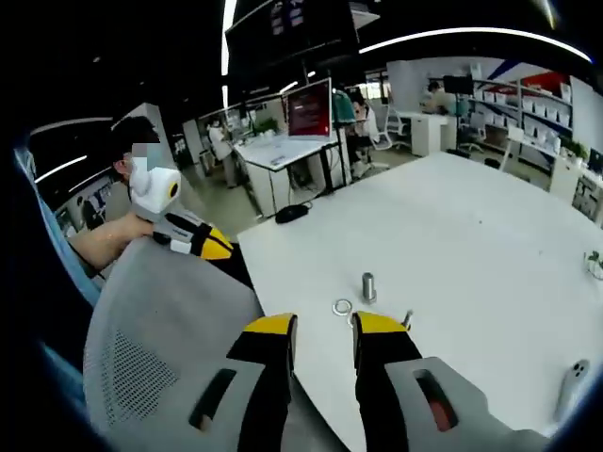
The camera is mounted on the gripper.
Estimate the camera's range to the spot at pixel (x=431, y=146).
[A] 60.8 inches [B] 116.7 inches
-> [B]
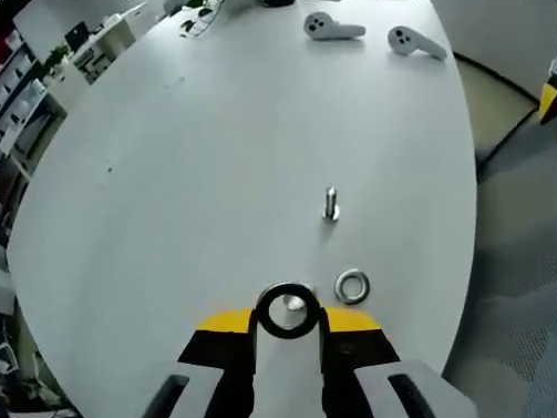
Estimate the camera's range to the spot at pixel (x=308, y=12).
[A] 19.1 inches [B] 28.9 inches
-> [A]
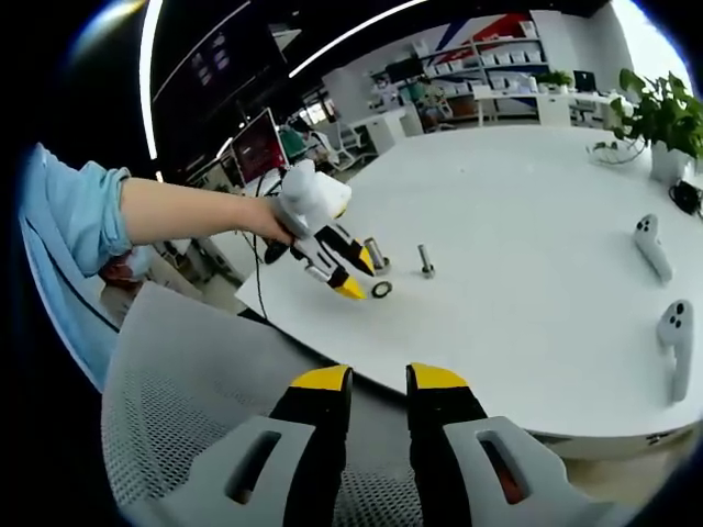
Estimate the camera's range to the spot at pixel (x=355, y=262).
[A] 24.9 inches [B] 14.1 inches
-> [B]
